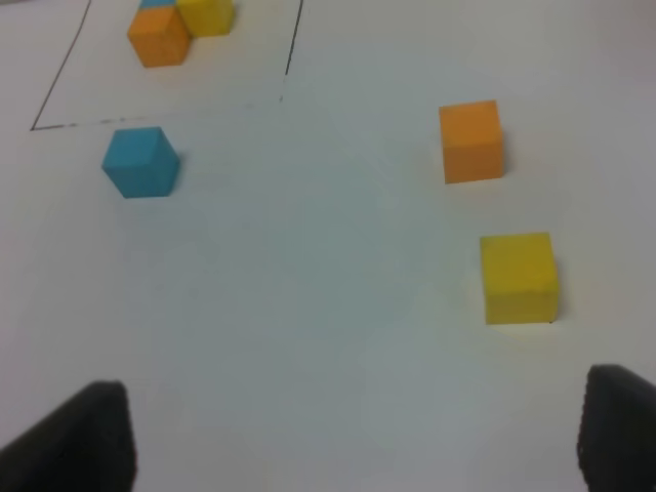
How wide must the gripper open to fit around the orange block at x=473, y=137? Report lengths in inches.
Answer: 1.6
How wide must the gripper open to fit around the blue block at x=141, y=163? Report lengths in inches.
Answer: 2.4
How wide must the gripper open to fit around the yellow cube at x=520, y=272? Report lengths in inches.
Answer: 1.6
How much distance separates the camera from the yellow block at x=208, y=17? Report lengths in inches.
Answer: 24.3
